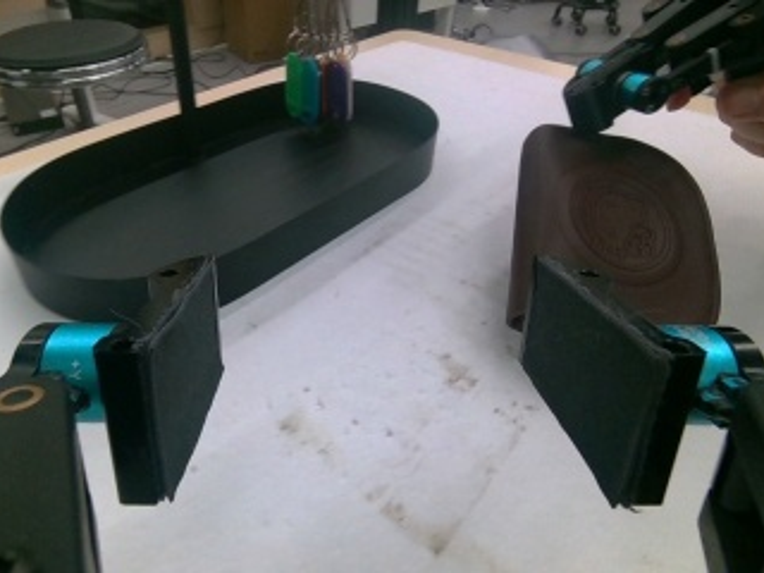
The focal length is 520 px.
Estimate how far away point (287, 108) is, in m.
0.41
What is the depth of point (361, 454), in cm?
19.6
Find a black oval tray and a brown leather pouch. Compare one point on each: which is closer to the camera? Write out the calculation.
Black oval tray: pixel (237, 185), depth ≈ 34.8 cm
Brown leather pouch: pixel (612, 216), depth ≈ 24.7 cm
Compare the depths: 24.7 < 34.8
Closer to the camera: brown leather pouch
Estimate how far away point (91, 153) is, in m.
0.33
